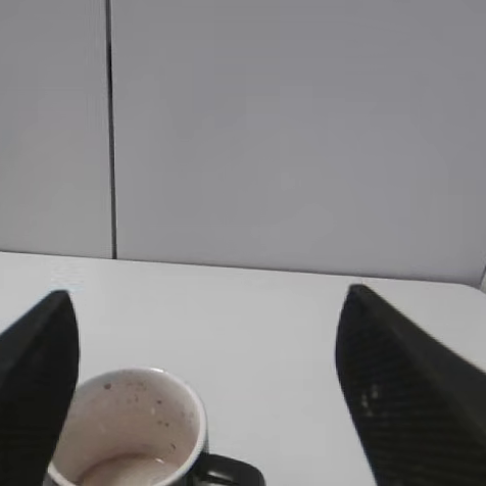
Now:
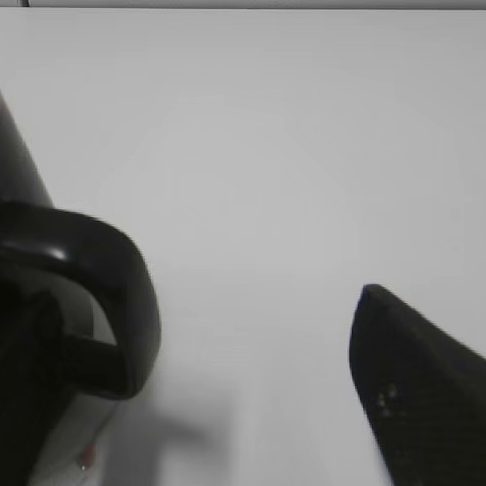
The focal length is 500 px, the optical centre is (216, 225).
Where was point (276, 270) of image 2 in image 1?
[300, 475]
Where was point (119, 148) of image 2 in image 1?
[196, 382]
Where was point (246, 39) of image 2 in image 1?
[264, 296]
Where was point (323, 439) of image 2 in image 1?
out of view
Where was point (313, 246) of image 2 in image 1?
[321, 459]
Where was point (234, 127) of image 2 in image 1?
[265, 368]
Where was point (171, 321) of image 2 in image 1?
out of view
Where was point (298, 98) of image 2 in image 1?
[302, 347]
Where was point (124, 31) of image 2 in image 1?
[184, 285]
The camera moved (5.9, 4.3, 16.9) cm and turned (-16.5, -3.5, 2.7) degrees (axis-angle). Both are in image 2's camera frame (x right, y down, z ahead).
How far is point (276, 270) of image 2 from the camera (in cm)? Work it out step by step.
Match in image 1: (300, 475)
Lens distortion: small
Corrected for the turn = (300, 475) rotated by (16.5, 3.5, -2.7) degrees = (330, 311)
Shift in x = 330 - 276 = 54 px
Pixels from centre = 330 - 216 = 114 px
Depth = (focal length × move right - pixels from centre × move ahead) / shift = (500 × 5.9 - 114 × 16.9) / 54 = (2950 - 1926.6) / 54 = 1023.4 / 54 = 19.0 cm
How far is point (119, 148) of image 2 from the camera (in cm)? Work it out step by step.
Match in image 1: (196, 382)
Lens distortion: small
Corrected for the turn = (196, 382) rotated by (16.5, 3.5, -2.7) degrees = (231, 233)
Shift in x = 231 - 119 = 112 px
Pixels from centre = 231 - 216 = 15 px
Depth = (focal length × move right - pixels from centre × move ahead) / shift = (500 × 5.9 - 15 × 16.9) / 112 = (2950 - 253.5) / 112 = 2696.5 / 112 = 24.1 cm
